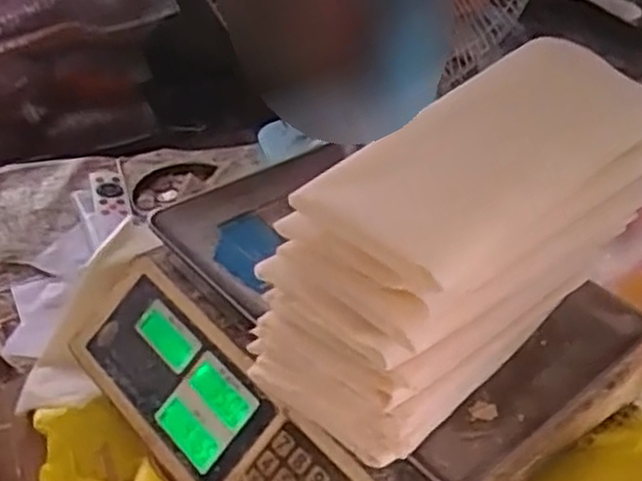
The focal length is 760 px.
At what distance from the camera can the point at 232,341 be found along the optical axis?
1.843 feet

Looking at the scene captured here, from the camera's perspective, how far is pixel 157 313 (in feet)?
1.940

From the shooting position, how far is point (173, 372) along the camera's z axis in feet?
1.849

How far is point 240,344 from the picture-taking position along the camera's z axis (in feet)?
1.835

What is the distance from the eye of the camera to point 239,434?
0.520 meters

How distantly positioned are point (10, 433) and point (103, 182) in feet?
1.092

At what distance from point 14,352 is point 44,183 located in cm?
28.0

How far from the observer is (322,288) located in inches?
16.70

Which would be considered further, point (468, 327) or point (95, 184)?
point (95, 184)

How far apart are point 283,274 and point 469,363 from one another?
126mm

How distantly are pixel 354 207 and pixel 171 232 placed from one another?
239mm

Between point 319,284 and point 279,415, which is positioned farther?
point 279,415

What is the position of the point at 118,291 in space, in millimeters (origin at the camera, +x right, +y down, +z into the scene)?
(-164, 41, 621)

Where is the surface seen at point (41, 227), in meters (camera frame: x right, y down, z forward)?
(-0.309, -0.014, 0.850)

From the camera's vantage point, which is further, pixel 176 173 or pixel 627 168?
pixel 176 173

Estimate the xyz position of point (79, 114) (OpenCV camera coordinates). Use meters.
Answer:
(-0.527, -0.276, 1.676)

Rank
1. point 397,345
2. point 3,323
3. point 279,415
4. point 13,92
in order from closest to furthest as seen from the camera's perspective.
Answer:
point 397,345 < point 279,415 < point 3,323 < point 13,92

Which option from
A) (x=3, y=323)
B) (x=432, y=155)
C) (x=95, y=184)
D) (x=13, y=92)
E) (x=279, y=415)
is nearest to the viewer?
(x=432, y=155)

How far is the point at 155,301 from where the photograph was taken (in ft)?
1.949

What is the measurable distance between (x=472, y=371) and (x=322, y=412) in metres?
0.096

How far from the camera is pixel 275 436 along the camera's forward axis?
1.657 ft

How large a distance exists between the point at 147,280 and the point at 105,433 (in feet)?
0.402

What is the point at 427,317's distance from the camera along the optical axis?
0.380m
